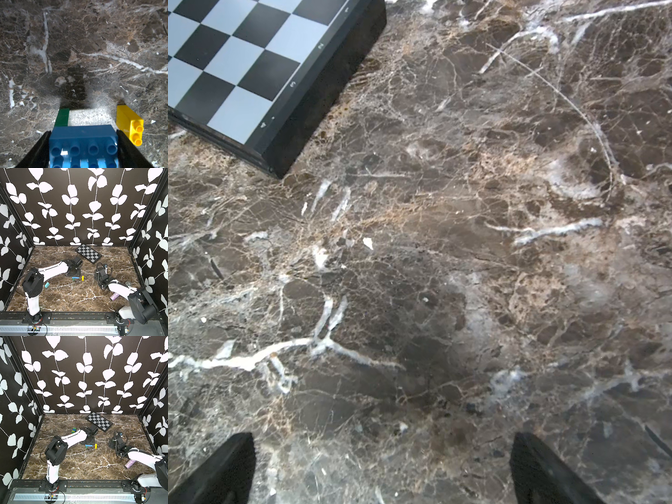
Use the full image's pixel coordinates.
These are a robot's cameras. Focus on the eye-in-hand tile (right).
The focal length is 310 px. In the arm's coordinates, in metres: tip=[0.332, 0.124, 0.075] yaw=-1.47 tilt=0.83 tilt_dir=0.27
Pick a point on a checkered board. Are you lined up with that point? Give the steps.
Checkered board: at (211, 51)
Where the gripper would land if it went straight down: (404, 425)
Error right in the picture ≈ -0.128 m
Error up in the picture ≈ 0.221 m
Picture right, in the arm's axes = (cos(yaw), sin(yaw)) = (cos(-1.47), sin(-1.47)) = (0.101, -0.995)
Picture up, in the arm's axes = (-sin(yaw), cos(yaw)) = (0.995, 0.101)
Move = error right * picture right + error up * picture up = -0.128 * (0.101, -0.995) + 0.221 * (0.995, 0.101) = (0.207, 0.150) m
Goal = tip + move = (0.332, 0.124) + (0.207, 0.150) = (0.539, 0.274) m
Length of the move = sqrt(0.207^2 + 0.150^2) = 0.256 m
Lined up (within 0.02 m)? 0.256 >= 0.02, so no
